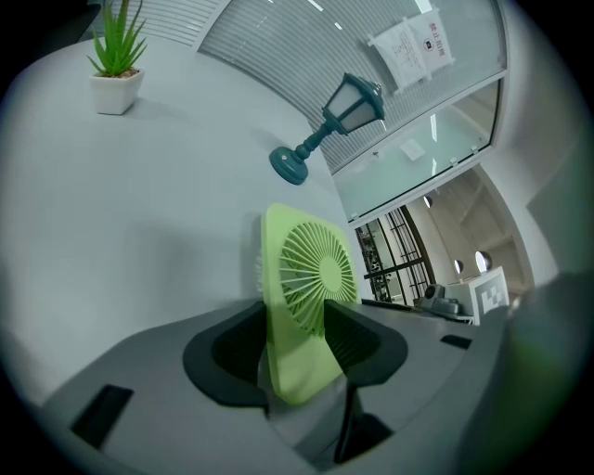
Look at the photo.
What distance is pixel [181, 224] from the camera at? approx. 0.09 meters
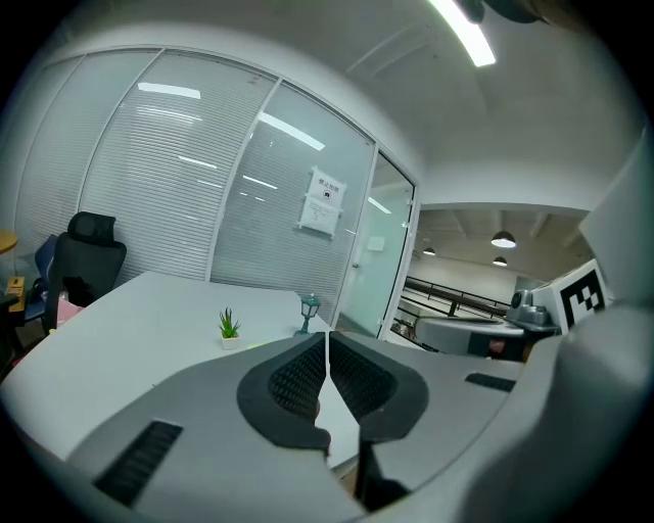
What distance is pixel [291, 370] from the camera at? approx. 0.07 meters
